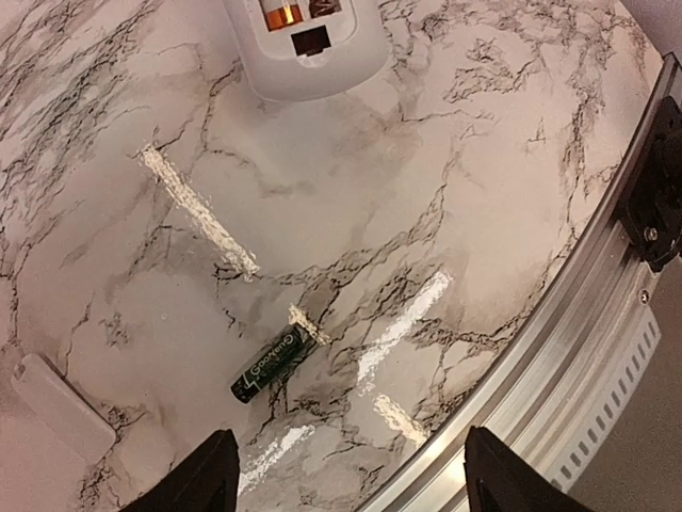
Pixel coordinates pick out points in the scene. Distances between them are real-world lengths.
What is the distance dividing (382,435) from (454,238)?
10.5 centimetres

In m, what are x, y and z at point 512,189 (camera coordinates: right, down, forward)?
(0.093, -0.042, 0.187)

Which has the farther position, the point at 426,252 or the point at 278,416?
the point at 426,252

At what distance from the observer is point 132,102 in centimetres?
14.6

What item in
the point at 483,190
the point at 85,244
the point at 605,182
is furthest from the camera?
the point at 605,182

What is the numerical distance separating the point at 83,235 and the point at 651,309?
37.2cm

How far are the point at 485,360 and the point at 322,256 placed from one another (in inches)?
3.97

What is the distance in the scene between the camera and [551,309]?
0.188 m

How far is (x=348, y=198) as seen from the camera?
166 millimetres

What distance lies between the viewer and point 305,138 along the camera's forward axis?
16.4cm

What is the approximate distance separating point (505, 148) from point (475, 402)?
14.3 centimetres

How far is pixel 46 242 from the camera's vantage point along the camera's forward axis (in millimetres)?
133

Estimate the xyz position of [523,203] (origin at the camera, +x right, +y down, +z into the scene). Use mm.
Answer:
(101, -35, 188)

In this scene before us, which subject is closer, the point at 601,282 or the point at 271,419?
the point at 271,419

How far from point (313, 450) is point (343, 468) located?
0.018m

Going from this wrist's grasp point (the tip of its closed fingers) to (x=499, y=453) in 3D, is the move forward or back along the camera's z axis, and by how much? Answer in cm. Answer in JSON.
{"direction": "back", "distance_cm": 2.0}

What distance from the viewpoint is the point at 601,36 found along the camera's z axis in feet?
0.751

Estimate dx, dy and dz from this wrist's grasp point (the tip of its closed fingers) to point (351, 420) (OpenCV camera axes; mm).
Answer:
(0, 21, 66)

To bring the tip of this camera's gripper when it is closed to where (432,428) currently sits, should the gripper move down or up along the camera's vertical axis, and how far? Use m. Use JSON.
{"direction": "down", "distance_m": 0.031}

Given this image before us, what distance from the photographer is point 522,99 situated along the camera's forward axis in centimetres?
19.5

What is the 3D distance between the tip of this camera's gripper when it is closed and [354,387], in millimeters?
68

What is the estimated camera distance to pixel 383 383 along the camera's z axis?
6.45 inches

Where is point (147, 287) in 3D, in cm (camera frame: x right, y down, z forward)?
(-9.0, 1.1, 14.4)

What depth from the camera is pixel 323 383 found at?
158mm

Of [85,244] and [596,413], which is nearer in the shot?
[85,244]

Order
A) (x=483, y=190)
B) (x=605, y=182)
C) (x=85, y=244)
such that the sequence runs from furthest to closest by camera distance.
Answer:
1. (x=605, y=182)
2. (x=483, y=190)
3. (x=85, y=244)

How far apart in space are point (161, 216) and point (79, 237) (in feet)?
0.147
